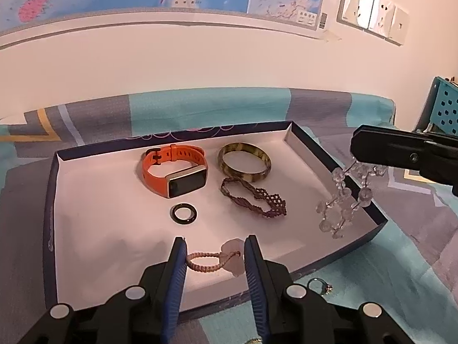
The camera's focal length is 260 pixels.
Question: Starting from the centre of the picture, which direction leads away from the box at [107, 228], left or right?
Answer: Right

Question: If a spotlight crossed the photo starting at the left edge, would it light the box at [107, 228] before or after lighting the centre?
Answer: Before

